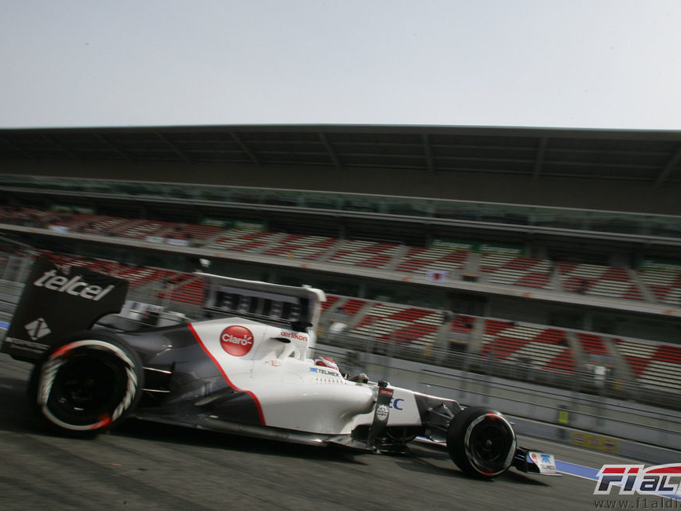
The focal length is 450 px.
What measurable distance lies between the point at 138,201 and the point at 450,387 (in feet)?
75.6

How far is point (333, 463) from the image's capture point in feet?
12.8

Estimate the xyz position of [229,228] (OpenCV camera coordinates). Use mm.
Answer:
(-5927, -1459, 24230)

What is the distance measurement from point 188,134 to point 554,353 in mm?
21074

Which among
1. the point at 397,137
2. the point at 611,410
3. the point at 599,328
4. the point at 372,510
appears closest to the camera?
the point at 372,510

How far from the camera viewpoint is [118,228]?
25.8 metres

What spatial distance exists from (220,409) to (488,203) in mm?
17184

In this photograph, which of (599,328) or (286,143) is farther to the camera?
(286,143)

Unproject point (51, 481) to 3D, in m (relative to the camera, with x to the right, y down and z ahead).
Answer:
(-1.40, 1.09, 2.22)

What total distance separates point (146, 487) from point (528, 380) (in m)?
9.93

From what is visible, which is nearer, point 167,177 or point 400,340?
point 400,340

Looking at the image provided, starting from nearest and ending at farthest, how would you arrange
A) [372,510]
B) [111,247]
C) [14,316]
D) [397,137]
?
1. [372,510]
2. [14,316]
3. [397,137]
4. [111,247]

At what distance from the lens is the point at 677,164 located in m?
17.0

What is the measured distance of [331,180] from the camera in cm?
2351

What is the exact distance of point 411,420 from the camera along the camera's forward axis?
4.74 meters

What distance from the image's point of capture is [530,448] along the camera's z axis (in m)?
7.26

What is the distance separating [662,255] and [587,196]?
372cm

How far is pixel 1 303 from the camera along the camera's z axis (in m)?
12.9

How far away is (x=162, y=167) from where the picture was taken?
2822 cm

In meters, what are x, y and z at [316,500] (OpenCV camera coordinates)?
(-0.14, 1.48, 2.71)

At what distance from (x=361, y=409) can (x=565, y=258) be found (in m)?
16.5

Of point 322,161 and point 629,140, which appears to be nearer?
point 629,140

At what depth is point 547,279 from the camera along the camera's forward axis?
16.7m
